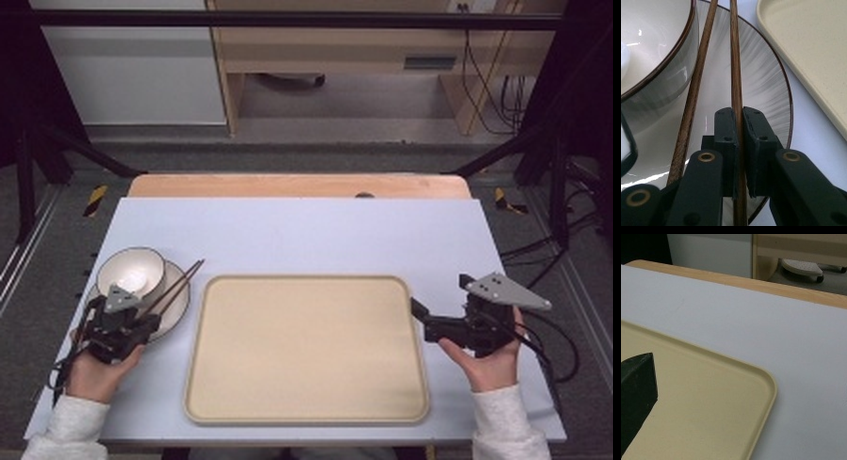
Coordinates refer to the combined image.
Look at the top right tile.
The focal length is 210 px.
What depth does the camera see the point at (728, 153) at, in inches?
Around 3.0 inches
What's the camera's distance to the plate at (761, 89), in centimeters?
Around 13.7 centimeters
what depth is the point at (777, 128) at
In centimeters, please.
Around 11.8 centimeters
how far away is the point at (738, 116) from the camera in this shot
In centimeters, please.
Around 10.1 centimeters
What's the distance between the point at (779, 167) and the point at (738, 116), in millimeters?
Around 39 millimeters
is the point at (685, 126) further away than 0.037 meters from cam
Yes
